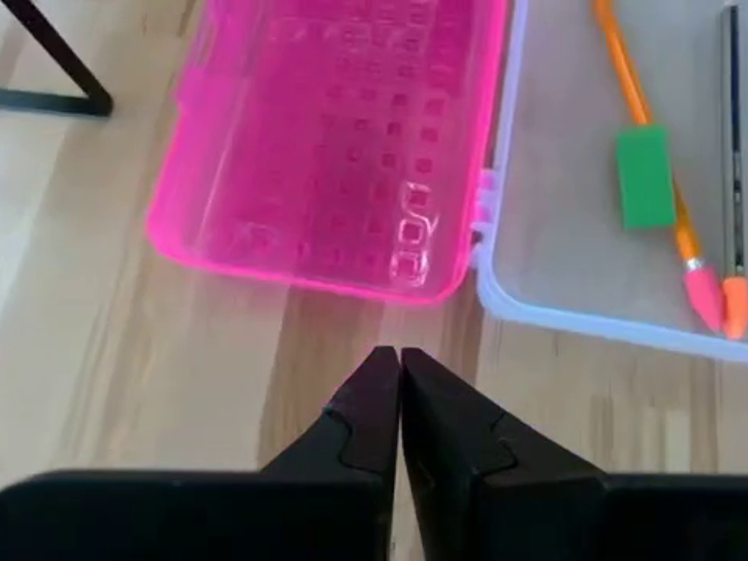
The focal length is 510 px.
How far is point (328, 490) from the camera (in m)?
0.034
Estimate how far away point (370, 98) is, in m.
0.253
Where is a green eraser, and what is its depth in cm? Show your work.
Location: (642, 147)
Edge pixels: (641, 126), (650, 227)
Apparent size = √((650 − 641)² + (227 − 126)²) = 101 px
Real size ≈ 4.7 cm
Distance from the camera = focal length × real size / apparent size = 510 × 4.7 / 101 = 23.7 cm
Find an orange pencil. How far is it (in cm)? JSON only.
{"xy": [702, 278], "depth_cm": 21.3}
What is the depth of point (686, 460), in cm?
20.2
